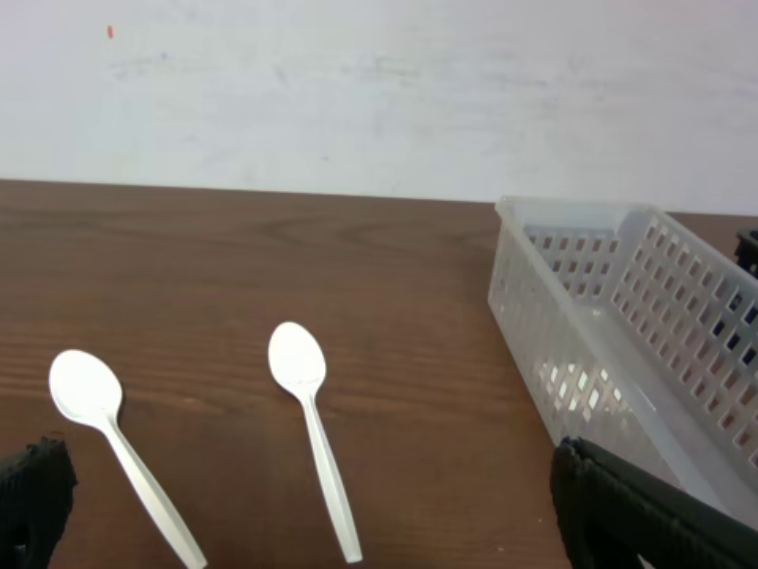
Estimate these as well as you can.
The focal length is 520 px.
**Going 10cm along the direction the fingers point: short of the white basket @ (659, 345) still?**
Yes

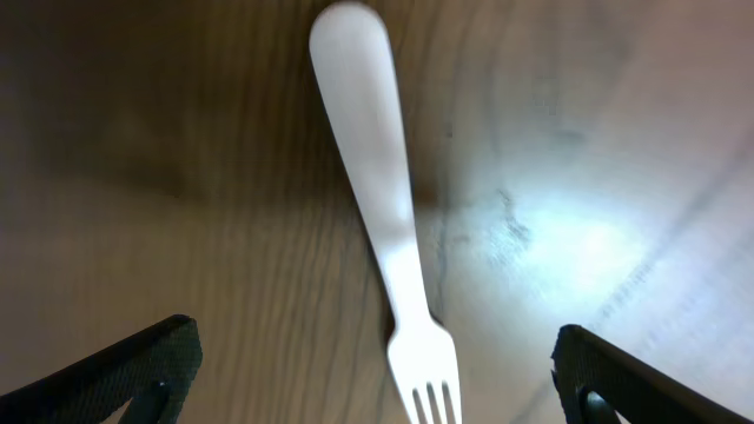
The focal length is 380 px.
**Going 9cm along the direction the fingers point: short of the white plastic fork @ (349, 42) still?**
No

